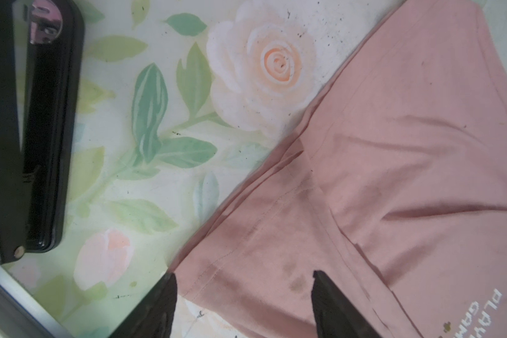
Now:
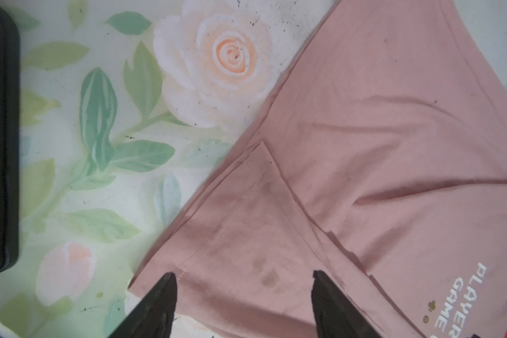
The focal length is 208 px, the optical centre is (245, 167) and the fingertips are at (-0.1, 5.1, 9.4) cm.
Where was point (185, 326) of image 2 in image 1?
[210, 323]
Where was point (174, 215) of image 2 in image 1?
[210, 213]
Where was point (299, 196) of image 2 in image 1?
[330, 206]
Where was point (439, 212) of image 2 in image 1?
[462, 235]
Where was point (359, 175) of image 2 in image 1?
[390, 191]
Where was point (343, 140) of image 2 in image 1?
[375, 155]
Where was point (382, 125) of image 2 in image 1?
[413, 144]
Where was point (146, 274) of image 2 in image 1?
[183, 267]
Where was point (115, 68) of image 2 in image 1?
[169, 65]
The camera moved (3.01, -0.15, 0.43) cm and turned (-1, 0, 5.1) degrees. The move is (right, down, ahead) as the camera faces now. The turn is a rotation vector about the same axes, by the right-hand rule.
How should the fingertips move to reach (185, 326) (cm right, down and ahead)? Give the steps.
In image 1: (210, 323)
Lens distortion: small
Without the rotation = (210, 323) rotated by (1, 0, -5.1) degrees = (224, 320)
Disparity in x = 224 - 185 = 39 px
Pixels from centre = 224 - 245 = -21 px
Depth = (focal length × move right - pixels from centre × move ahead) / disparity = (208 × 3.01 - (-21) × 0.43) / 39 = (626.08 - (-9.03)) / 39 = 635.11 / 39 = 16.3 cm
Right of the camera ≈ -4.7 cm
Down from the camera ≈ 11.7 cm
From the fingertips = (right, down, depth) - fingertips = (-4.7, 11.7, 16.3) - (-0.1, 5.1, 9.4) = (-4.6, 6.6, 6.9) cm
If I closed now, would that point be between the fingertips? no
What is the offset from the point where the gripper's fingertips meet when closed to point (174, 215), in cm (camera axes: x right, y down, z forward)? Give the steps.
In image 1: (210, 213)
Lens distortion: small
Without the rotation = (210, 213) rotated by (1, 0, -5.1) degrees = (214, 212)
Disparity in x = 214 - 174 = 40 px
Pixels from centre = 214 - 245 = -31 px
Depth = (focal length × move right - pixels from centre × move ahead) / disparity = (208 × 3.01 - (-31) × 0.43) / 40 = (626.08 - (-13.33)) / 40 = 639.41 / 40 = 16.0 cm
Right of the camera ≈ -5.5 cm
Down from the camera ≈ 3.5 cm
From the fingertips = (right, down, depth) - fingertips = (-5.5, 3.5, 16.0) - (-0.1, 5.1, 9.4) = (-5.4, -1.6, 6.6) cm
If I closed now, would that point be between the fingertips? no
